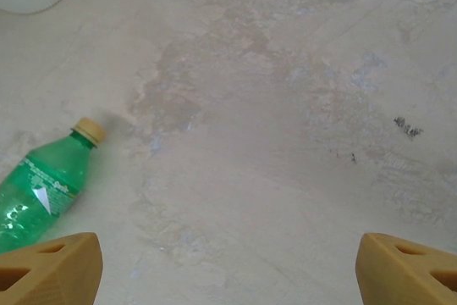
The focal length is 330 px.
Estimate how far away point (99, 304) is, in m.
0.307
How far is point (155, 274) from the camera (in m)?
0.316
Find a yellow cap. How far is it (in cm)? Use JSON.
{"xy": [86, 126], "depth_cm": 33.3}
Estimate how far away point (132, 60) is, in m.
0.417
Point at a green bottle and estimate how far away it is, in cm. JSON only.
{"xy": [41, 187], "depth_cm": 29.5}
